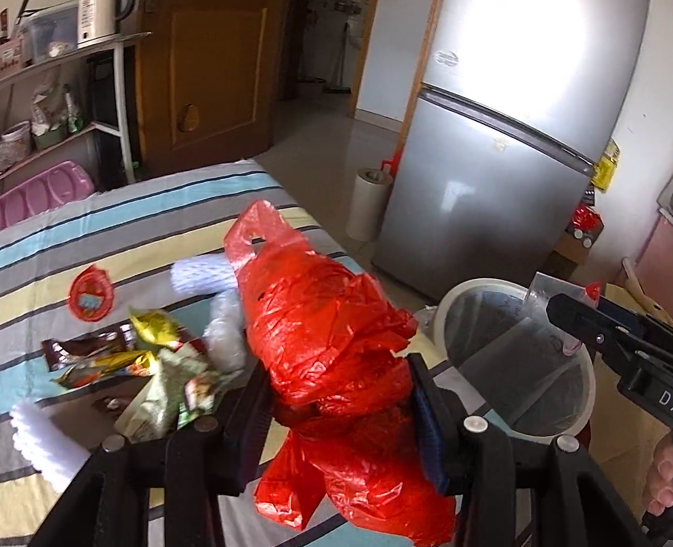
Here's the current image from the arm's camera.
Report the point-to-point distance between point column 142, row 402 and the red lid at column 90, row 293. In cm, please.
Roughly 11.3 cm.
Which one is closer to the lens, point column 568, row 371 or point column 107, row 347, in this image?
Point column 107, row 347 is closer.
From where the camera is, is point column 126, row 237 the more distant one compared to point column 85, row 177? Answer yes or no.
no
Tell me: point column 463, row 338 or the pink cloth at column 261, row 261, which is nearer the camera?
This image doesn't seem to have a pink cloth in it.
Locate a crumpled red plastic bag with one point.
column 328, row 332
